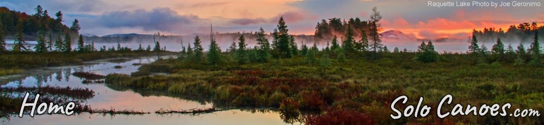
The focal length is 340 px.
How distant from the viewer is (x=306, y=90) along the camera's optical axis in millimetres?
17562

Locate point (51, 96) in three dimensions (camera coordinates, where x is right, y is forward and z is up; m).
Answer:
(-12.61, 19.23, -1.95)

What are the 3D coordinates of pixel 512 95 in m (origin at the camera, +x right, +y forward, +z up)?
(10.65, 14.88, -1.48)

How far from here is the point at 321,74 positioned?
2844cm

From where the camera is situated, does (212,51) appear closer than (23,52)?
Yes

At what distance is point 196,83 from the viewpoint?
22406 mm

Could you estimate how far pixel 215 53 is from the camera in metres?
42.9

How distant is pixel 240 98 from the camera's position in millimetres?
17125

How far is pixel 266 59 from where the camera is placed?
45.9m

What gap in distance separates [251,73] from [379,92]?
14.3m

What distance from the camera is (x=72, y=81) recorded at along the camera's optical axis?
95.1 feet

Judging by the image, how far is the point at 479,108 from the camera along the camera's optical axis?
11.8 metres

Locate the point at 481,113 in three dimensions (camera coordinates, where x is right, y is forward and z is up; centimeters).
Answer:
(672, 1076, -165)

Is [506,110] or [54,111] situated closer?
[506,110]

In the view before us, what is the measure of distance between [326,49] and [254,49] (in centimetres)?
1722

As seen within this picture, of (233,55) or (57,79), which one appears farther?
(233,55)

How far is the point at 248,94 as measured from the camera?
17625 millimetres

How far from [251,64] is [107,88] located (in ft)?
65.9

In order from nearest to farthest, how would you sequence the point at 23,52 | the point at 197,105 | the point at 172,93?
the point at 197,105 → the point at 172,93 → the point at 23,52

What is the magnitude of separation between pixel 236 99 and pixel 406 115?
8.82 m

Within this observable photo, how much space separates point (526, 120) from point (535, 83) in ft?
35.4

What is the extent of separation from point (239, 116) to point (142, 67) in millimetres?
35037

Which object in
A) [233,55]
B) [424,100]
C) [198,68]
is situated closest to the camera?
[424,100]
